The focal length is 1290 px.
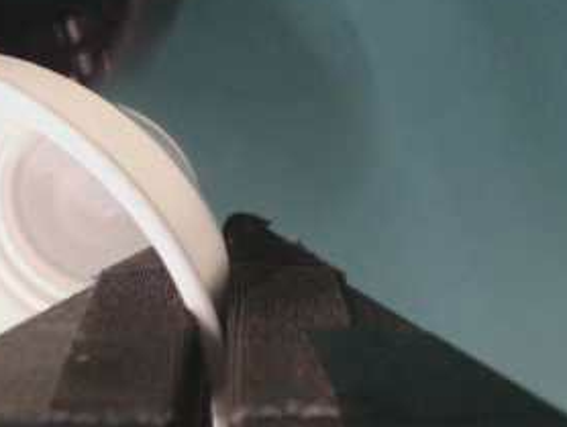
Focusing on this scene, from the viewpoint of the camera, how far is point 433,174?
0.313 metres

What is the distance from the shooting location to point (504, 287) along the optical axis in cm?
31.6

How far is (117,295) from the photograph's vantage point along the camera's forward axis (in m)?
0.095

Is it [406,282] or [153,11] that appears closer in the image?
[153,11]

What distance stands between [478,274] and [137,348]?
0.240 m

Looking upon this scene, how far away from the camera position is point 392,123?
312 millimetres

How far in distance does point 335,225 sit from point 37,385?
0.242 metres

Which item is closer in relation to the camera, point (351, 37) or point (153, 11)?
point (153, 11)

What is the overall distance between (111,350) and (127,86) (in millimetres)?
238

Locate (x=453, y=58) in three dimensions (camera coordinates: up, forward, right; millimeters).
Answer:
(37, 308, 41)

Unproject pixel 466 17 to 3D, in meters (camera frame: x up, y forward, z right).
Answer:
(0.047, 0.306, 0.043)

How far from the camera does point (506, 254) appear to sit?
31.5 cm

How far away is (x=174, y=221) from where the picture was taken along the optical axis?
0.341ft

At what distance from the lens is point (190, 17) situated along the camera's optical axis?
0.312 meters

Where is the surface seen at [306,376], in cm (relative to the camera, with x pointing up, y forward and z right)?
(-1.0, 8.0, 0.1)

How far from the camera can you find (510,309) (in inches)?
12.47

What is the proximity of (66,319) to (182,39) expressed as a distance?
0.231 meters

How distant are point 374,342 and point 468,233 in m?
0.232

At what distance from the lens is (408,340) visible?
8.7cm
